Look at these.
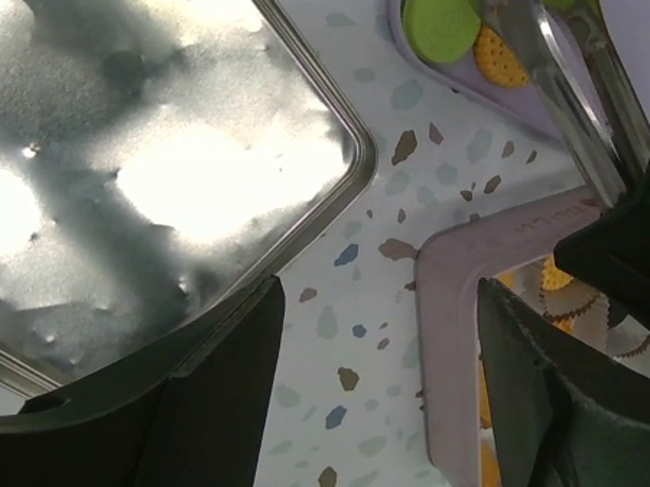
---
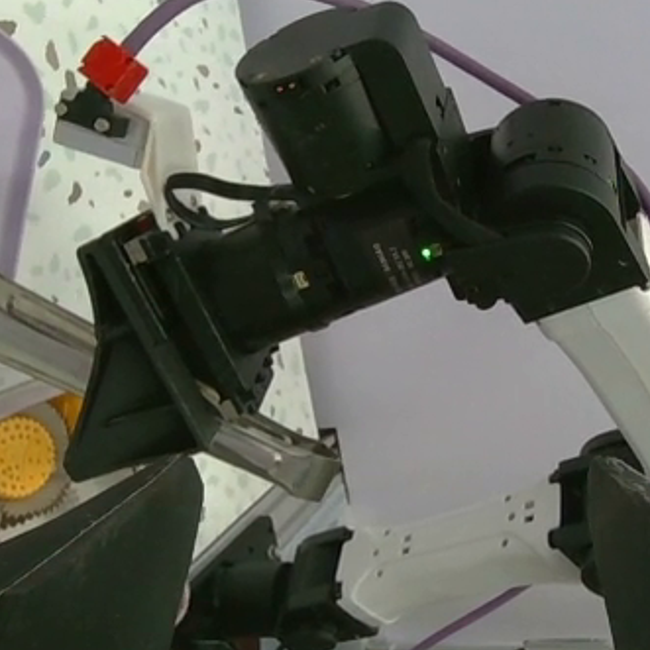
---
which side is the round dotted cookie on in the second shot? left
